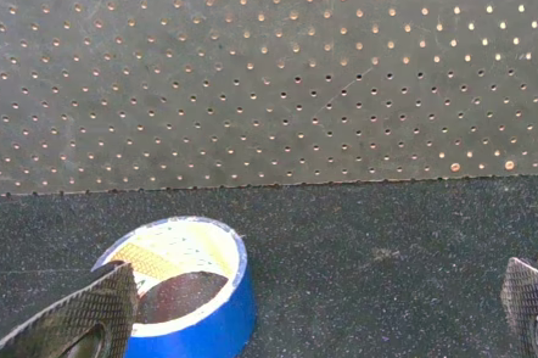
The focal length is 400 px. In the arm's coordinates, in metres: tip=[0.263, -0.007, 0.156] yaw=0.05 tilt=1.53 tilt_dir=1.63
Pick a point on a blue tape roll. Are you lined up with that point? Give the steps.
Blue tape roll: pixel (216, 335)
Going straight down, the gripper lands: below the picture
Offset right in the picture ≈ -0.061 m
Offset up in the picture ≈ 0.060 m
Picture right, in the arm's axes = (cos(yaw), sin(yaw)) = (cos(0.05), sin(0.05)) = (0.999, 0.050)
Picture up, in the arm's axes = (-sin(yaw), cos(yaw)) = (-0.050, 0.999)
Move = offset right × picture right + offset up × picture up = -0.061 × (0.999, 0.050) + 0.060 × (-0.050, 0.999) = (-0.064, 0.057) m
Goal = tip + move = (0.263, -0.007) + (-0.064, 0.057) = (0.199, 0.050) m
Length of the move = √((-0.064)² + 0.057²) = 0.086 m
Lined up (within 0.02 m)? 0.086 ≥ 0.02, so no
